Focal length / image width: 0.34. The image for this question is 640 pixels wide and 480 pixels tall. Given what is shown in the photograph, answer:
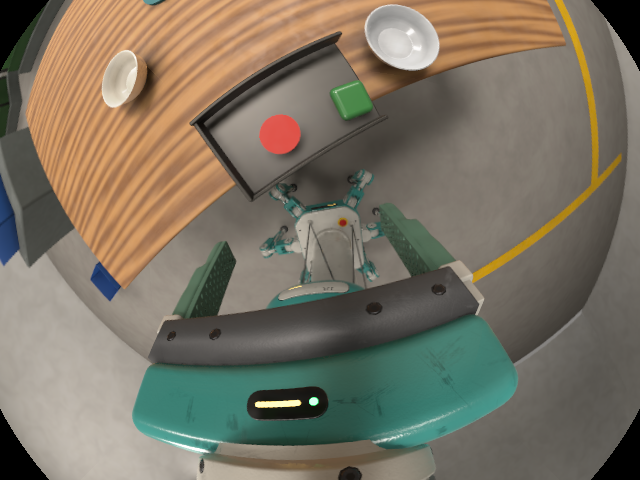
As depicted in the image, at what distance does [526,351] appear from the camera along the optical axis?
284.2 centimetres

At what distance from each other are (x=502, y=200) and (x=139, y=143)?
190.7 cm

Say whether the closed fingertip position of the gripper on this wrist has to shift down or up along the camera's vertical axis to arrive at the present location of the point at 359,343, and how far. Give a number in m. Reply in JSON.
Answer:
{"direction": "down", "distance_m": 0.030}

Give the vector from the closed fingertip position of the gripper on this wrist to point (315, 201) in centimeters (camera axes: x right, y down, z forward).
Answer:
(-1.3, -21.3, 106.4)

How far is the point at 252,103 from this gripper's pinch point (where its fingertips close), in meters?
0.212

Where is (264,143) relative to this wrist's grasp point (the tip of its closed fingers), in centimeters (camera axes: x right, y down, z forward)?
(-5.8, -11.8, 9.9)

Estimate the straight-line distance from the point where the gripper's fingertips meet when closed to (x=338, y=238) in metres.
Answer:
0.772

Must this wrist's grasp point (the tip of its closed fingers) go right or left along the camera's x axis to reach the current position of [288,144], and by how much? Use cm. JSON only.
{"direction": "left", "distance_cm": 2.8}

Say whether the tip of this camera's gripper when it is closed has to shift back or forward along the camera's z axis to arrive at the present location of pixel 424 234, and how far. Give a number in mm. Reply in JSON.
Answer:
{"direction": "back", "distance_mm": 49}

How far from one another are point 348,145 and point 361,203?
340 mm

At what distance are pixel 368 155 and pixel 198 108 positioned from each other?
926mm

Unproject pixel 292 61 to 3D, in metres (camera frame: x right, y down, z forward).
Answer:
(-0.035, -0.225, 0.209)

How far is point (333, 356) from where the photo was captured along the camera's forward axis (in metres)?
0.049

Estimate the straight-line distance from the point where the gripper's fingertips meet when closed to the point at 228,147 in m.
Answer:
0.199

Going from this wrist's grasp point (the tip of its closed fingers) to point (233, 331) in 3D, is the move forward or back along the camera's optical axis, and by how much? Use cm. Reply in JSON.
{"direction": "back", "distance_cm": 9.2}

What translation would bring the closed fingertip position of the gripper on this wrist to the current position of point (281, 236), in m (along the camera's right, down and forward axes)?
(-0.208, -0.016, 1.079)

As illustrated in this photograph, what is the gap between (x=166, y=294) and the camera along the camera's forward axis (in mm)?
1670

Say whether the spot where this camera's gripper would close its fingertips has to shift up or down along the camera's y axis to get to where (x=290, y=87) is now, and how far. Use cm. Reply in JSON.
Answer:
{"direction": "up", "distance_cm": 19.8}

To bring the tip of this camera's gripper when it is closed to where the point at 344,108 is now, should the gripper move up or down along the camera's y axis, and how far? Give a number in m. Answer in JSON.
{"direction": "up", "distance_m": 0.166}

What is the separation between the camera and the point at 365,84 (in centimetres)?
29.8
